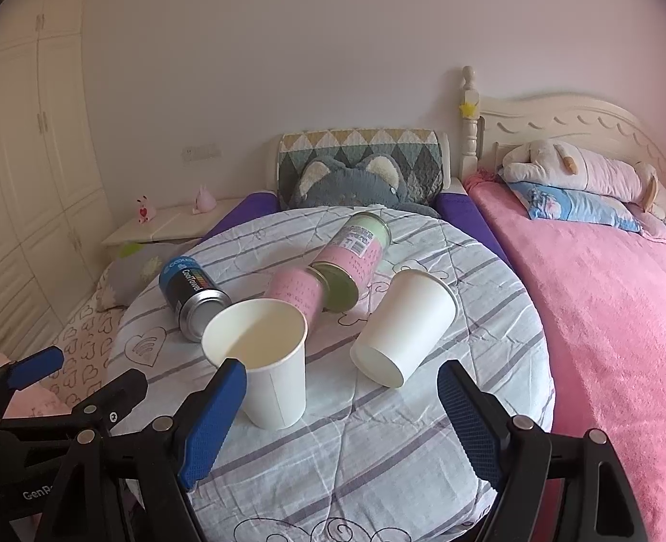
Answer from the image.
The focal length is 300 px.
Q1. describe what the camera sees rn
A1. A bedroom with a round cloth-covered table holding white cups, a dark can and pink and green containers, with gripper jaws in front and a pink bed on the right.

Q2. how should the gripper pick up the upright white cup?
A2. Close gently on its sides with light force, since it looks like thin paper that could crush.

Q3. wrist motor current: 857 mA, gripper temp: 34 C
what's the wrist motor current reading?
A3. 857 mA

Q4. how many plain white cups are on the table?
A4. There are two plain white cups on the table.

Q5. Depth comparison between the spot at <346, 476> and the spot at <176, 61>: which is farther?
A5. The spot at <176, 61>

Q6. The spot at <346, 476> to the spot at <491, 154>, how far?
A6. Approximately 53.5in

